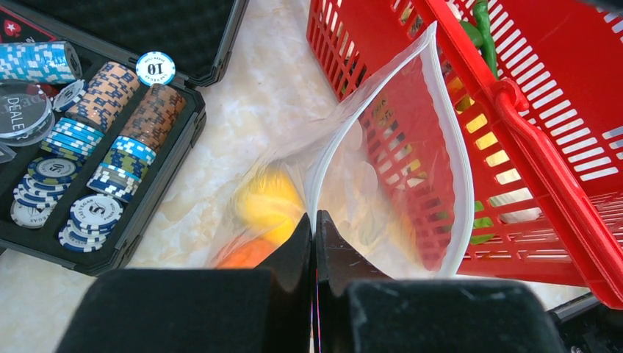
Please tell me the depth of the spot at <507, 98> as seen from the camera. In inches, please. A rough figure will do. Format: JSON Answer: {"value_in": 8}
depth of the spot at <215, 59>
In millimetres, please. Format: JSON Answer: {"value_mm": 346}
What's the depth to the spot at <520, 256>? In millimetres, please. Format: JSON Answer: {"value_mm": 249}
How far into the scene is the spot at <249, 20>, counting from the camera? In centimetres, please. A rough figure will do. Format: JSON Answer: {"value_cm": 47}
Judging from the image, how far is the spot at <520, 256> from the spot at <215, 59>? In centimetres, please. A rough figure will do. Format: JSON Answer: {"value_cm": 35}
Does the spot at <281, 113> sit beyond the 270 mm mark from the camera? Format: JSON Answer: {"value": true}
